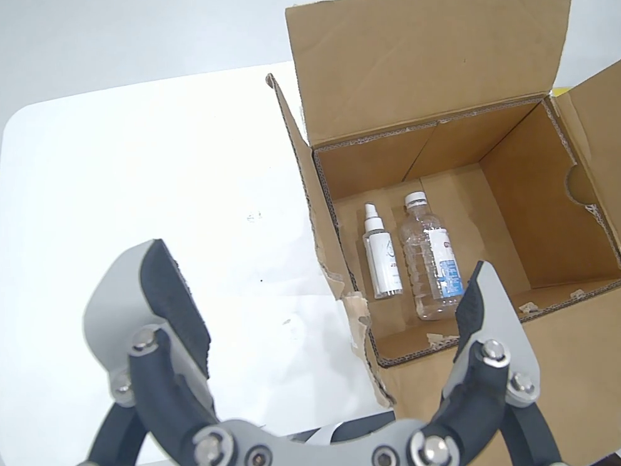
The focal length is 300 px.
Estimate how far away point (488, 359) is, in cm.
8.2
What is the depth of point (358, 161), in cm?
37.2
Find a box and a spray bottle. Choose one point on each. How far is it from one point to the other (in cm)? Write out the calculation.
Box: pixel (543, 216), depth ≈ 40.1 cm
Spray bottle: pixel (383, 256), depth ≈ 41.6 cm
Gap in the image plane ≈ 22.5 cm
Depth gap = 41.6 - 40.1 = 1.5 cm
Distance = √(gap in the image plane² + depth gap²) = √(22.5² + 1.5²) = 22.5 cm
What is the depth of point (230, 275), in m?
0.443
